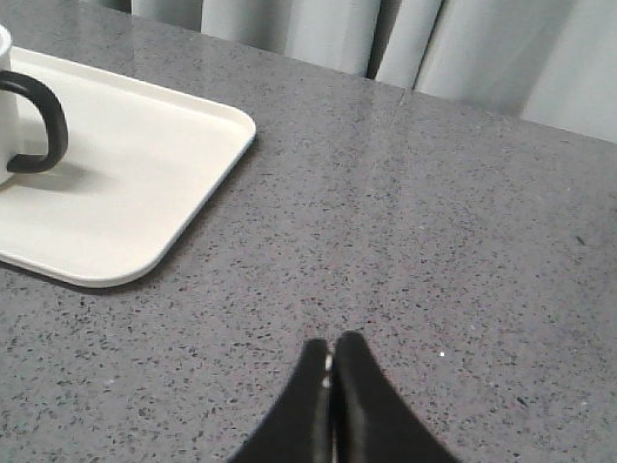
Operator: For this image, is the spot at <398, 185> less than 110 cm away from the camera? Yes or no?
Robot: yes
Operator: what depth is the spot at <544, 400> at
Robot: The depth is 31.0 cm.
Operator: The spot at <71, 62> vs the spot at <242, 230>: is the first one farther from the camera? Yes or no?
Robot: yes
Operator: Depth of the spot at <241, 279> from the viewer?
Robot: The depth is 34.8 cm.
